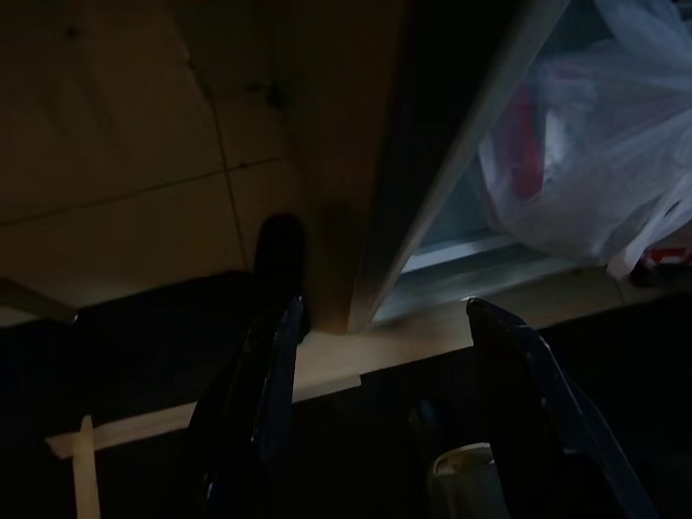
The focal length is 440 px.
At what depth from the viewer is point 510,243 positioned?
42.2 centimetres

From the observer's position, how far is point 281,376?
0.087 metres

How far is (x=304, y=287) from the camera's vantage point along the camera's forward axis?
0.713 metres

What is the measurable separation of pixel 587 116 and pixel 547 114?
0.029m

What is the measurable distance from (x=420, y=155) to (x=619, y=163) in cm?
21.5

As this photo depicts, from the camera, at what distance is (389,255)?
247 millimetres

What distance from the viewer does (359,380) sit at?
0.679 metres

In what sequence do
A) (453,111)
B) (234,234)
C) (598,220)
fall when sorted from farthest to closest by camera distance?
1. (234,234)
2. (598,220)
3. (453,111)

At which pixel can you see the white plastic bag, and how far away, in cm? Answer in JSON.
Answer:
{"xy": [607, 140], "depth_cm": 30.3}

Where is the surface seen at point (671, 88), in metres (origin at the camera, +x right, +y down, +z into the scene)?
(0.206, -0.107, 0.277)

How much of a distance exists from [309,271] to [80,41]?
648mm

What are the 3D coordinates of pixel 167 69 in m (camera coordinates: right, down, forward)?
(-0.345, -0.350, 0.816)

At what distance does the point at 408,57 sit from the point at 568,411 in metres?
0.082

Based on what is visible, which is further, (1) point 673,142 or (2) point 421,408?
(2) point 421,408

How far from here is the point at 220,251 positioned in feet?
2.379

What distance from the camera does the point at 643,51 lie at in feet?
0.932

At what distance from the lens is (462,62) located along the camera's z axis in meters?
0.104

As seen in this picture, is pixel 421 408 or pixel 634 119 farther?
pixel 421 408
